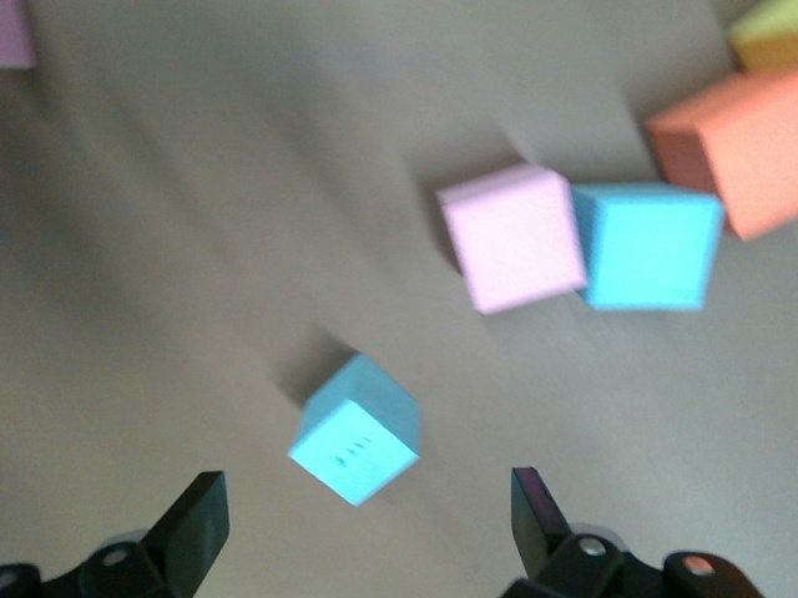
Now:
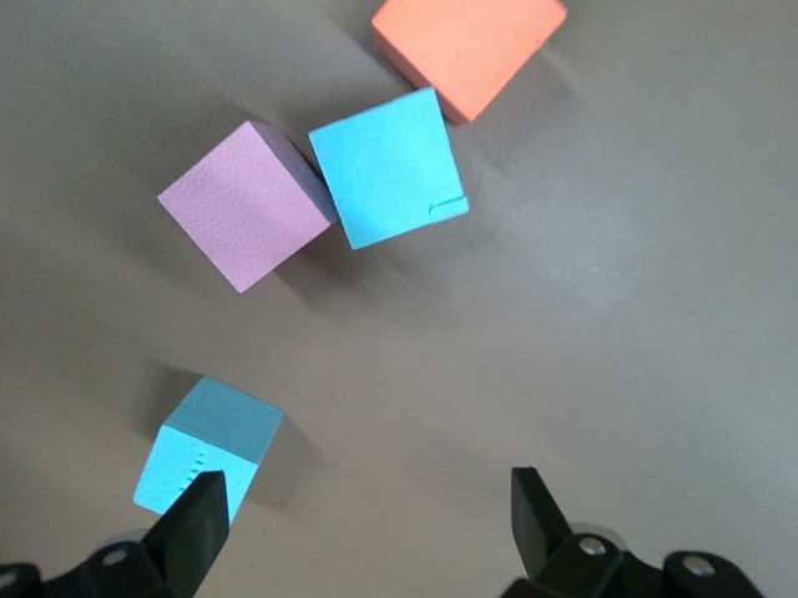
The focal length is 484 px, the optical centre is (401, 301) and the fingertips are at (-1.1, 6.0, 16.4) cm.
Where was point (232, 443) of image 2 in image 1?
[396, 429]
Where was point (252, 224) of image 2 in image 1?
[517, 258]
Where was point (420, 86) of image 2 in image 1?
[692, 187]
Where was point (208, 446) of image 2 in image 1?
[381, 427]
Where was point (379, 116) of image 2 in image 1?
[665, 208]
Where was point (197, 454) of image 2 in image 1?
[368, 431]
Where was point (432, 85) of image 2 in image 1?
[720, 195]
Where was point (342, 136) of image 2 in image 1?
[630, 214]
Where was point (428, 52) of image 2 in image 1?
[734, 172]
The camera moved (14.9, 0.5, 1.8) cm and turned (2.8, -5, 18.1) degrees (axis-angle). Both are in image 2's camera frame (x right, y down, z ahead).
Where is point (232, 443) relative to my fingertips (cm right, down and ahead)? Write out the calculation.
In image 1: (396, 429)
Lens distortion: small
Corrected for the turn = (396, 429) rotated by (-2.8, 5, -18.1) degrees = (483, 444)
Parallax in x = 483 - 232 = 251 px
Pixels from centre = 483 - 401 = 82 px
Depth = (focal length * move right - pixels from centre * move ahead) / parallax = (484 * 14.9 - 82 * 1.8) / 251 = (7211.6 - 147.6) / 251 = 7064 / 251 = 28.1 cm
Right of the camera = (x - centre x) * depth / focal length = (232 - 401) * 28.1 / 484 = -9.8 cm
Down from the camera = (y - centre y) * depth / focal length = (443 - 301) * 28.1 / 484 = 8.2 cm
Offset = (right, down, depth) - fingertips = (-9.8, 8.2, 28.1) - (-1.1, 6.0, 16.4) = (-8.7, 2.2, 11.7) cm
Is that point where the fingertips would close? no
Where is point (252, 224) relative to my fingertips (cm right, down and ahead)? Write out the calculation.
In image 1: (517, 258)
Lens distortion: small
Corrected for the turn = (517, 258) rotated by (-2.8, 5, -18.1) degrees = (545, 239)
Parallax in x = 545 - 252 = 293 px
Pixels from centre = 545 - 401 = 144 px
Depth = (focal length * move right - pixels from centre * move ahead) / parallax = (484 * 14.9 - 144 * 1.8) / 293 = (7211.6 - 259.2) / 293 = 6952.4 / 293 = 23.7 cm
Right of the camera = (x - centre x) * depth / focal length = (252 - 401) * 23.7 / 484 = -7.3 cm
Down from the camera = (y - centre y) * depth / focal length = (224 - 301) * 23.7 / 484 = -3.8 cm
Offset = (right, down, depth) - fingertips = (-7.3, -3.8, 23.7) - (-1.1, 6.0, 16.4) = (-6.2, -9.8, 7.3) cm
Is that point where the fingertips would close? no
